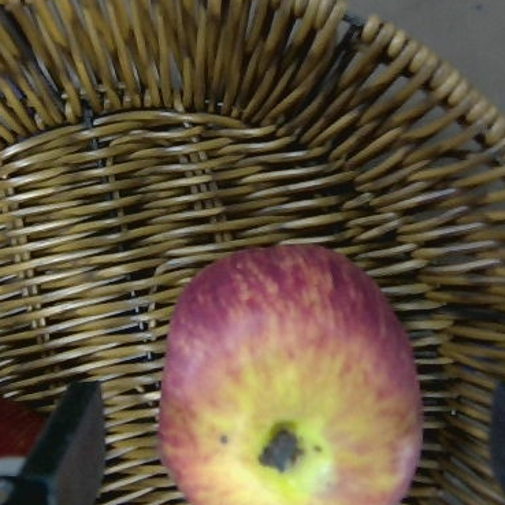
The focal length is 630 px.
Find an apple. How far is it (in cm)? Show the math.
Pixel: (292, 396)
Endpoints: (162, 382), (418, 382)
Size in the image = 418 - 162 = 256 px
Actual size ≈ 5.7 cm
Distance = focal length · actual size / size in the image = 630 · 5.7 / 256 = 14.0 cm
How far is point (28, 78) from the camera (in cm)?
17.7
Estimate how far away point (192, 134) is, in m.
0.188
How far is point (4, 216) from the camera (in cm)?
19.3
